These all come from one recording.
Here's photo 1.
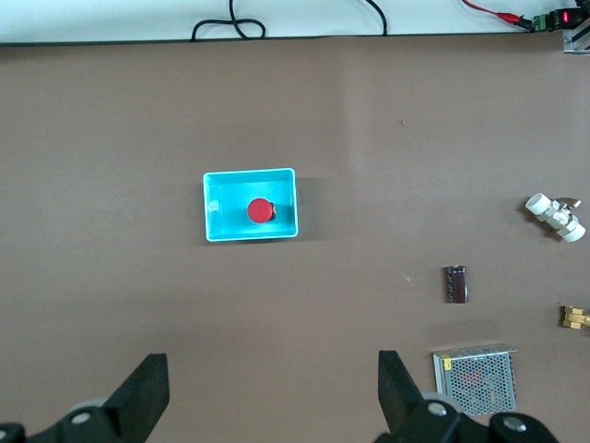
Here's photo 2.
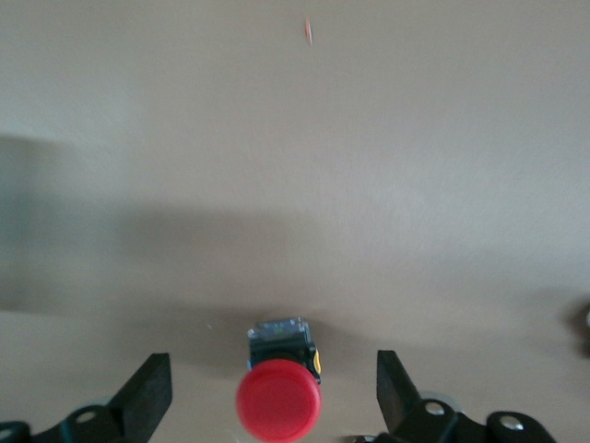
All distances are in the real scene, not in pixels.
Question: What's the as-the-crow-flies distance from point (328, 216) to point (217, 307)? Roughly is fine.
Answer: 9 cm

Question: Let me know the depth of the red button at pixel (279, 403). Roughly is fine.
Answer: 15 cm

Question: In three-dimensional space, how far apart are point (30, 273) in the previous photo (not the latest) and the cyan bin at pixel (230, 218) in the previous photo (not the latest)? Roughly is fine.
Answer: 37 cm

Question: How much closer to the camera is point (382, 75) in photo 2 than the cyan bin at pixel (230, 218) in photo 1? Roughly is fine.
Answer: 40 cm

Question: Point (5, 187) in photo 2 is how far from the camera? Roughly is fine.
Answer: 22 cm

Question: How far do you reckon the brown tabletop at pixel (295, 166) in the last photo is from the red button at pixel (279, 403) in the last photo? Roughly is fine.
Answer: 13 cm

